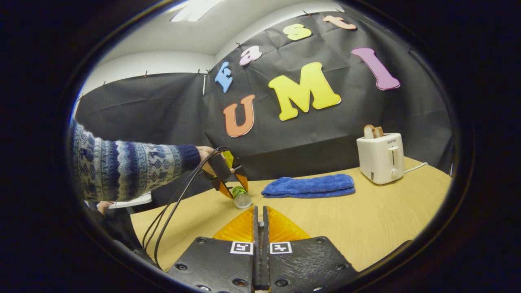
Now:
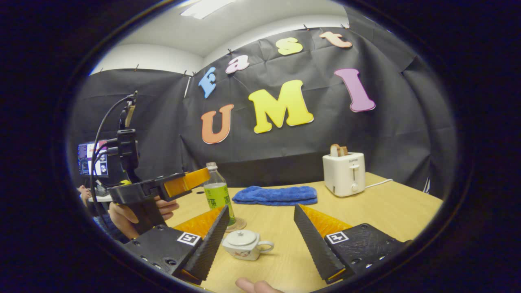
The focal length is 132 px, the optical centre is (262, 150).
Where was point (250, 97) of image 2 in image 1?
[270, 85]
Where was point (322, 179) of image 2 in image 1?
[358, 165]
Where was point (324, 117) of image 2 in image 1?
[351, 97]
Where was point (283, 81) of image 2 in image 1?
[301, 65]
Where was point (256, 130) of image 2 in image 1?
[282, 117]
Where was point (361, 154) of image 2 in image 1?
[398, 135]
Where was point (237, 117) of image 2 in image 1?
[259, 106]
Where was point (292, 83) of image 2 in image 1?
[311, 66]
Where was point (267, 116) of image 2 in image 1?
[291, 101]
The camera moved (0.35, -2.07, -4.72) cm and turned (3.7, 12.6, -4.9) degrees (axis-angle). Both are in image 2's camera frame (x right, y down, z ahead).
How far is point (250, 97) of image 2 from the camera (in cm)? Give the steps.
Match in image 1: (270, 85)
Lens distortion: too large to triangulate
Depth by eye ~ 80.7 cm
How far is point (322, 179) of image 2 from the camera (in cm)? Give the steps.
Match in image 1: (358, 165)
Lens distortion: too large to triangulate
Depth by eye ~ 62.8 cm
